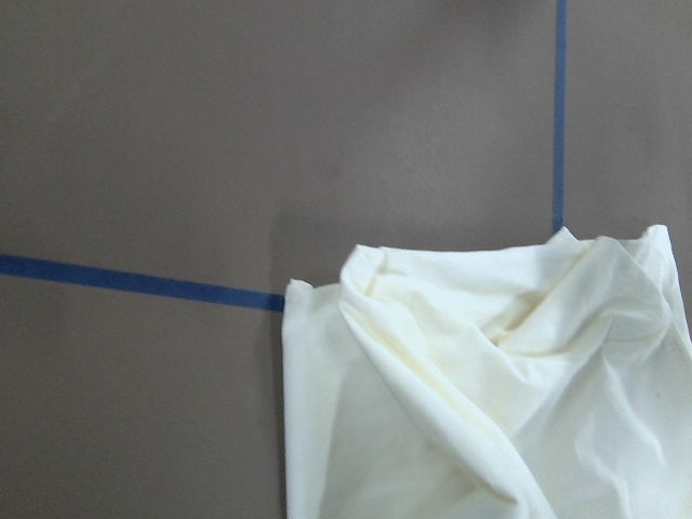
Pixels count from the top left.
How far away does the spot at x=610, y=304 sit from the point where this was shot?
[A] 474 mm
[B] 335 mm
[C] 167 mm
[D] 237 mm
B
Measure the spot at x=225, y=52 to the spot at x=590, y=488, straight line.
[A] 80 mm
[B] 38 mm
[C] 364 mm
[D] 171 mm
C
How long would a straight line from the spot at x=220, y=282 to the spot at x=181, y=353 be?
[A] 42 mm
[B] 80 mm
A
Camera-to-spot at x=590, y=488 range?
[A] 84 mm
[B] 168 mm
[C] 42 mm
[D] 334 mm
D
